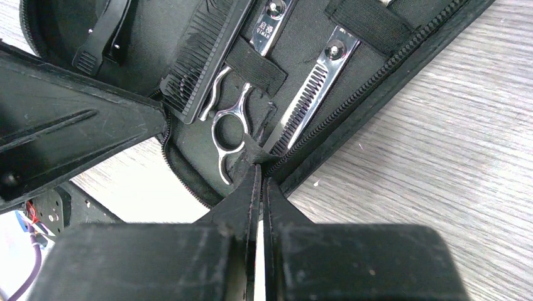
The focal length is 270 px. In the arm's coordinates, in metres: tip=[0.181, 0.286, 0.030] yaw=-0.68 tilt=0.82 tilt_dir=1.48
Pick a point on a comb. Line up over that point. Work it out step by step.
Comb: at (201, 63)
Spot straight below the gripper: (277, 174)
Offset right in the image ≈ -0.041 m
Offset up in the image ≈ 0.065 m
Image right, in the arm's axes = (cos(yaw), sin(yaw)) = (cos(-0.68), sin(-0.68)) = (0.778, -0.629)
Image up, in the arm's axes = (-sin(yaw), cos(yaw)) = (0.629, 0.778)
Move = offset right × image right + offset up × image up = -0.041 × (0.778, -0.629) + 0.065 × (0.629, 0.778) = (0.009, 0.076) m
Target = tip + move = (0.181, 0.286) + (0.009, 0.076) = (0.190, 0.362) m
Length of the move = √(0.009² + 0.076²) = 0.077 m
Lined up to begin with (within 0.02 m)? 0.077 ≥ 0.02, so no
